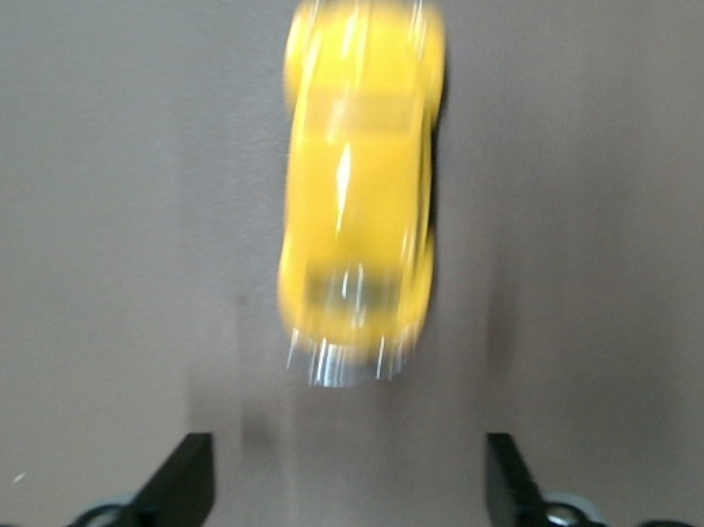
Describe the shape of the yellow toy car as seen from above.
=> elongated with rounded ends
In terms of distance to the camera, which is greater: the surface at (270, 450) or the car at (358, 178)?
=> The surface at (270, 450) is further away.
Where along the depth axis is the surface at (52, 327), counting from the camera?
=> It's roughly 0.186 meters from the lens.
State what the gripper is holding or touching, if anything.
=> nothing
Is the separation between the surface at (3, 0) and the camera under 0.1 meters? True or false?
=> False
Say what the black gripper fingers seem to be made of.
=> The black gripper fingers seem to be made of plastic or rubber.
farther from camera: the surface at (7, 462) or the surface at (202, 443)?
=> Farther: the surface at (7, 462)
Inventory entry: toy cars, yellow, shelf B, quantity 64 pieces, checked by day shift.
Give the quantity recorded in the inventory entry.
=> 64 pieces
